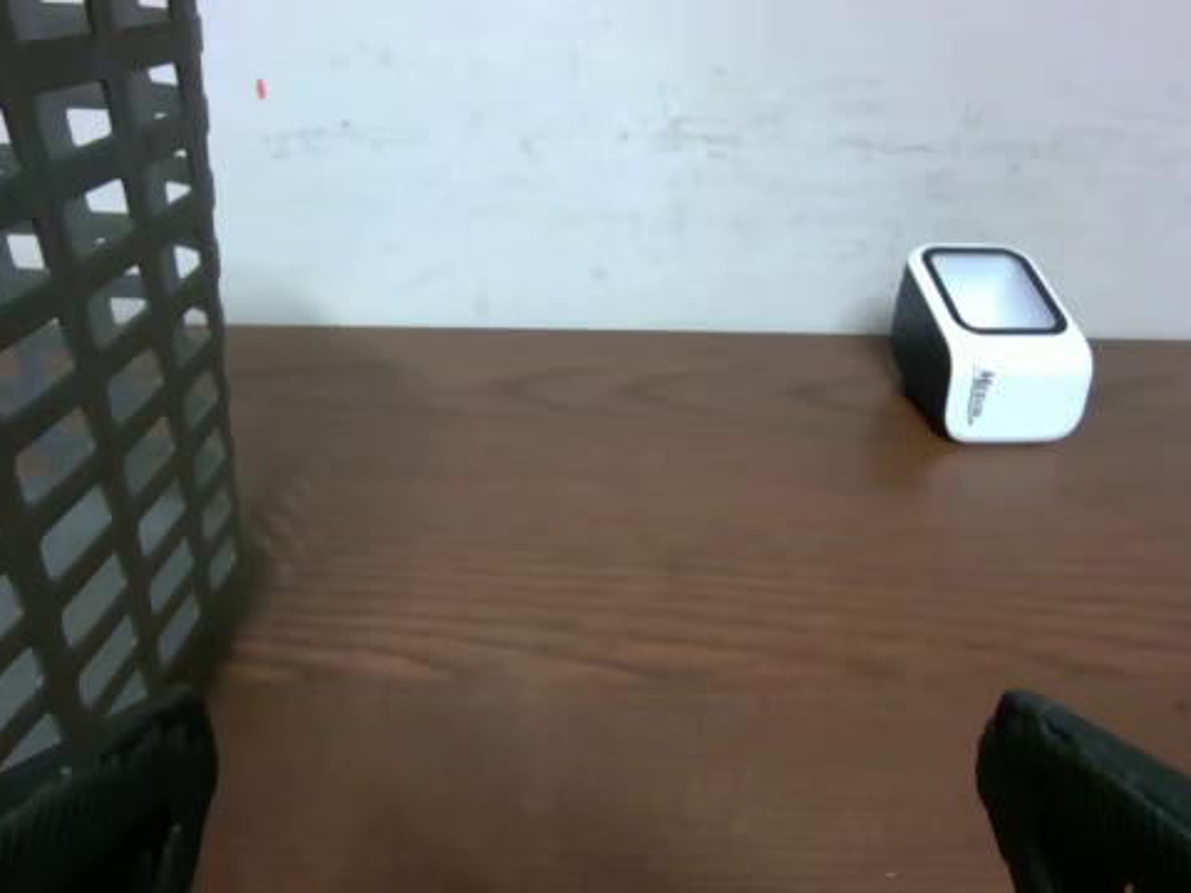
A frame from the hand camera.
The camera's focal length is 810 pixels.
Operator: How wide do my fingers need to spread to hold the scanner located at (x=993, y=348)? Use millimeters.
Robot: 115 millimeters
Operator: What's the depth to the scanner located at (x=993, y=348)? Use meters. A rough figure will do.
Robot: 0.45 meters
